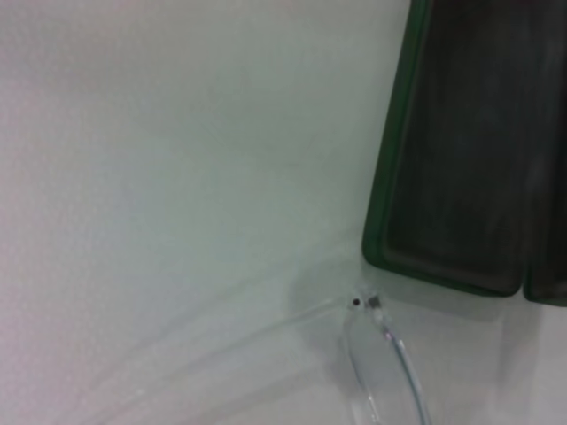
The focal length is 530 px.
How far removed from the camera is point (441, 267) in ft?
0.70

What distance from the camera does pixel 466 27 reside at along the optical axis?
0.754 feet

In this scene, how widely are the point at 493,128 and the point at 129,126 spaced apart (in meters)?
0.15

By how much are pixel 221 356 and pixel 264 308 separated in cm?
2.4

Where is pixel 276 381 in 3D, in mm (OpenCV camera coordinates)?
(-5, 64, 207)

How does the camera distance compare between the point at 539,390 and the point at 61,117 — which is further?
the point at 539,390

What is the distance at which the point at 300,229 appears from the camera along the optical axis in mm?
217

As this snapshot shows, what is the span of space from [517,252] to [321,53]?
116mm

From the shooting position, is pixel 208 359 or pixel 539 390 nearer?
pixel 208 359

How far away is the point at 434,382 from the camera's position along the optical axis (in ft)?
0.74

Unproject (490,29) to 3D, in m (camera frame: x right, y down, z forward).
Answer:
(0.086, -0.079, 0.233)

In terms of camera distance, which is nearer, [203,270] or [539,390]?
[203,270]

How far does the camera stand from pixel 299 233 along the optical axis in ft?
0.71

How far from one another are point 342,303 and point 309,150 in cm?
6.4

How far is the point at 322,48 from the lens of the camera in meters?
0.23

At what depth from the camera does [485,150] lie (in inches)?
8.82

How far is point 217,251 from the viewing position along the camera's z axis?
8.12 inches

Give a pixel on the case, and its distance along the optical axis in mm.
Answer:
[461,150], 221 mm
